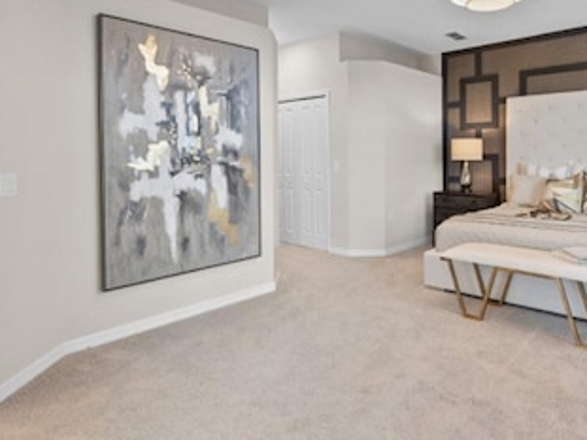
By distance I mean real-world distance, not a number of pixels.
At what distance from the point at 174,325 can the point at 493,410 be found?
2307mm

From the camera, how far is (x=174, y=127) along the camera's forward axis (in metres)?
3.53

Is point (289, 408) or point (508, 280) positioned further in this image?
point (508, 280)

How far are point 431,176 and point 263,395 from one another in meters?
4.70

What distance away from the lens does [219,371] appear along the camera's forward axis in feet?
9.38

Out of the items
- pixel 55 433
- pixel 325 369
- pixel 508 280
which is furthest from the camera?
pixel 508 280

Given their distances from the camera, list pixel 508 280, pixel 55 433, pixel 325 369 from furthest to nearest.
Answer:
pixel 508 280 > pixel 325 369 > pixel 55 433

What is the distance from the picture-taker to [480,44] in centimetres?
585

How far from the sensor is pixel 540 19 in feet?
15.6

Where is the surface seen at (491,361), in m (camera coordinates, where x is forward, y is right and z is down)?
(2.80, 1.22, 0.85)

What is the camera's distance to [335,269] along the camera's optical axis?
521 centimetres

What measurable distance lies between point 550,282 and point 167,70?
10.8ft

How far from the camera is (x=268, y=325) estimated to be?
3560 millimetres

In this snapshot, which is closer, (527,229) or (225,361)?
(225,361)

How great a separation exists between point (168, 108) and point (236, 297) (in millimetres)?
1679

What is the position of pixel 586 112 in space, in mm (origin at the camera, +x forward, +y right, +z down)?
(4933, 3376, -1237)

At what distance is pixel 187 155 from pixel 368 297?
197cm

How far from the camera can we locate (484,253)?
3.43 m

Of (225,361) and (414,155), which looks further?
(414,155)

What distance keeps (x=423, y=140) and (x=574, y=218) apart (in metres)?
2.54

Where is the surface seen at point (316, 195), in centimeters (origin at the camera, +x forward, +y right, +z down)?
(625, 34, -35)

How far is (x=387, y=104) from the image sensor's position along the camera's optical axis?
18.7 ft

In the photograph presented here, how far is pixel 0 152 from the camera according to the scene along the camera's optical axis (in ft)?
8.38
